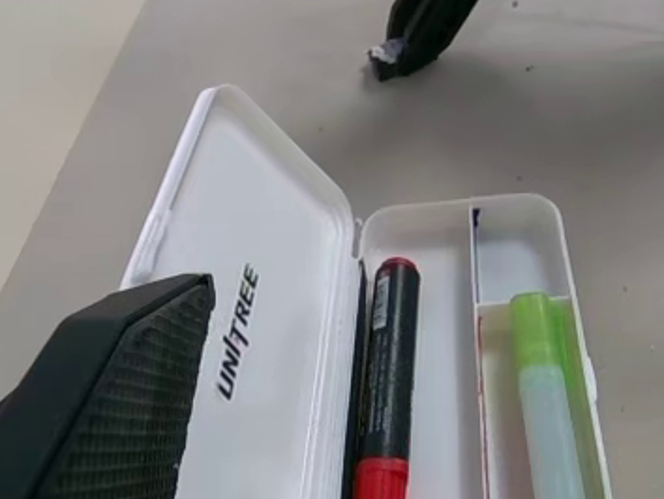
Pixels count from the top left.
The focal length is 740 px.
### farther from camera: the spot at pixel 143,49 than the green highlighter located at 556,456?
Yes.

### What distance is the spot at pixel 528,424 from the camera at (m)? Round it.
About 0.24m.

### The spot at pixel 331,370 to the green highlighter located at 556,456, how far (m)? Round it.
About 0.08m.

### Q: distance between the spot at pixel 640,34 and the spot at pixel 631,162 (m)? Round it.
It comes to 0.11m.

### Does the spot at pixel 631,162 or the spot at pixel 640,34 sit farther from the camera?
The spot at pixel 640,34.

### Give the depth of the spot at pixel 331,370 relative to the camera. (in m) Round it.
It's about 0.27m away.

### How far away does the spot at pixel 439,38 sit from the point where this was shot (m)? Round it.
It's roughly 0.41m from the lens.

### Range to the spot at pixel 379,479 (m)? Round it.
Close to 0.24m.

